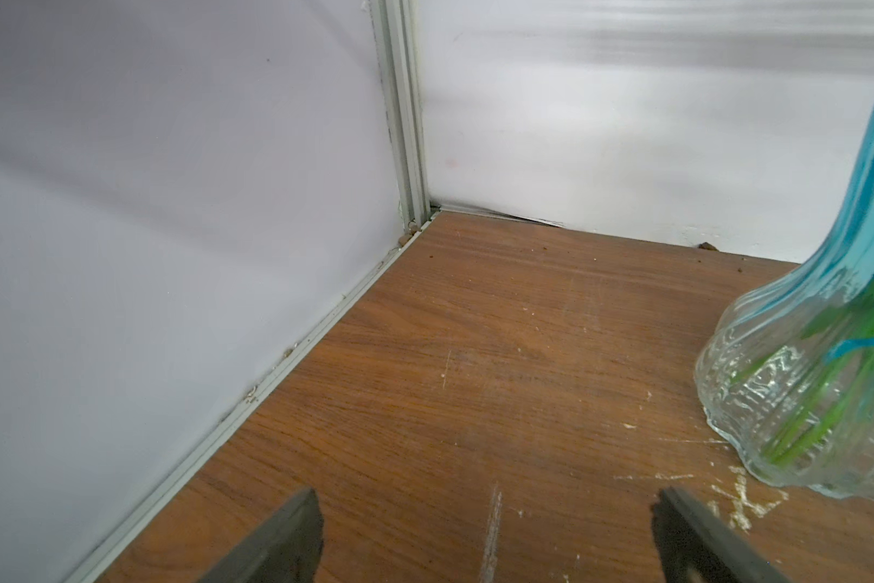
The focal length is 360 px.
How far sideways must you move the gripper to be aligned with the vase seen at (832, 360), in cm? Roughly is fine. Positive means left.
-16
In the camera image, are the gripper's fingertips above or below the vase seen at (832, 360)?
below
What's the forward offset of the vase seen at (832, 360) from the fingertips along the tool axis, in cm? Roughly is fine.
8
